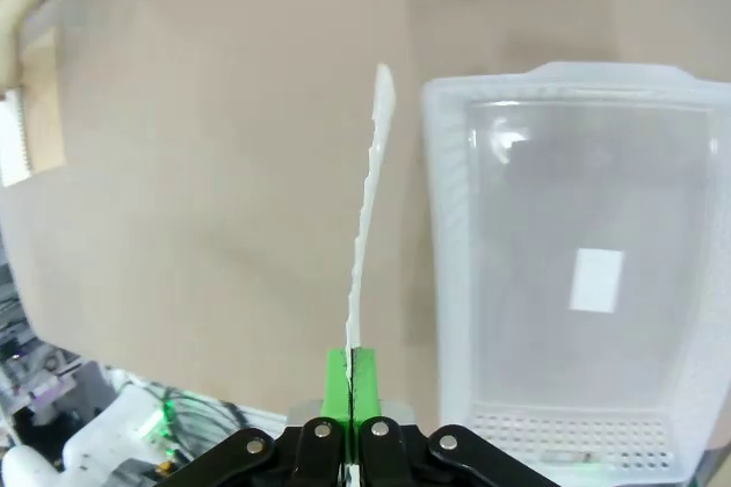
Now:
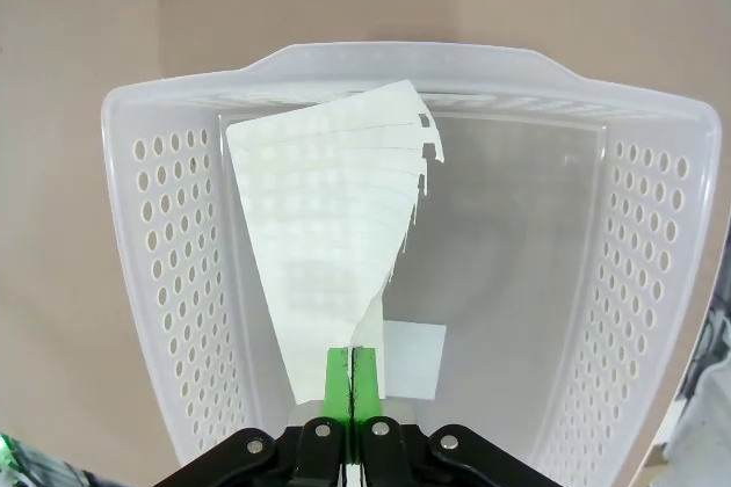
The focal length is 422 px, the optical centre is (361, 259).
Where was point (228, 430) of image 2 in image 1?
[459, 342]
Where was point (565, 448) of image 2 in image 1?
[702, 350]
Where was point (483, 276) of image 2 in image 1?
[643, 215]
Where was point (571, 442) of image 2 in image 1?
[706, 343]
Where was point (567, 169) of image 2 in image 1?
[691, 140]
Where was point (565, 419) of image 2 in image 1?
[701, 328]
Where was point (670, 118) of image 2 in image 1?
out of view
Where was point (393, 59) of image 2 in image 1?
[604, 72]
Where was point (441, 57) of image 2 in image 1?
[628, 72]
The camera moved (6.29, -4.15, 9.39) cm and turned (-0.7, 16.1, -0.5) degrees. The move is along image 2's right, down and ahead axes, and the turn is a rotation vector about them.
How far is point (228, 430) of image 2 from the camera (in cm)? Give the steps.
In image 1: (459, 342)
Lens distortion: too large to triangulate
Depth ≈ 22.6 cm
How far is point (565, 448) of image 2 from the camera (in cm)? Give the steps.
In image 1: (702, 350)
Lens distortion: too large to triangulate
Depth ≈ 20.7 cm
